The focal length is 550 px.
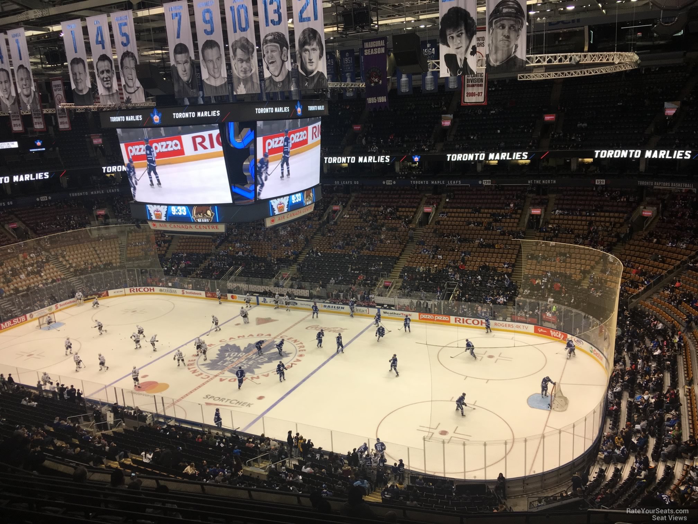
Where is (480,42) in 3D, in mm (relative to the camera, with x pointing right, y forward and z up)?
(4495, 18969, 7535)

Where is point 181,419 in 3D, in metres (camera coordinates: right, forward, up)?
(-6.03, 19.88, -5.67)

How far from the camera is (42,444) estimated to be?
13547 millimetres

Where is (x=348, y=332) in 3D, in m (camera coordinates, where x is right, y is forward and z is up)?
(-0.05, 30.41, -3.87)

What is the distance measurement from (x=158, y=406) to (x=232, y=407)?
3.18 m

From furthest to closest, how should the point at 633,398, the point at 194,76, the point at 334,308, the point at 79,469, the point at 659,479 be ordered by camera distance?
the point at 334,308 → the point at 194,76 → the point at 633,398 → the point at 659,479 → the point at 79,469

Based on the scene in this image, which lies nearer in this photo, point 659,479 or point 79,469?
point 79,469

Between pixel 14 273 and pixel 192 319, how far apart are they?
1254 centimetres

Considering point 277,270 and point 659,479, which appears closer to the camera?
point 659,479

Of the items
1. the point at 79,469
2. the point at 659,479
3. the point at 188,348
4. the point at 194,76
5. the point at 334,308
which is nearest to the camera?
the point at 79,469

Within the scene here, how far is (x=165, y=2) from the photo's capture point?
26.9 m

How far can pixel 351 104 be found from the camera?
47.1 metres

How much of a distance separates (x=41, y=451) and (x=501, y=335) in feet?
72.9

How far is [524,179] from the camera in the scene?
36031mm

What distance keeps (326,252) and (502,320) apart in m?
14.3

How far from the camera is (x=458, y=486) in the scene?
14.9m

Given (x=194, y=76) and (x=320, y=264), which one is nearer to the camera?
(x=194, y=76)

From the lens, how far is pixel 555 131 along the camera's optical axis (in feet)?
120

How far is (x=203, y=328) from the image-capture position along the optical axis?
32.2m

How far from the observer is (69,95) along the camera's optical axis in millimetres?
48219

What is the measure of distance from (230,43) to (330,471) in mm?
16025

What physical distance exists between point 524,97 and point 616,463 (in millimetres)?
29889

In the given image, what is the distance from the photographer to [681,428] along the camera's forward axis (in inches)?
641
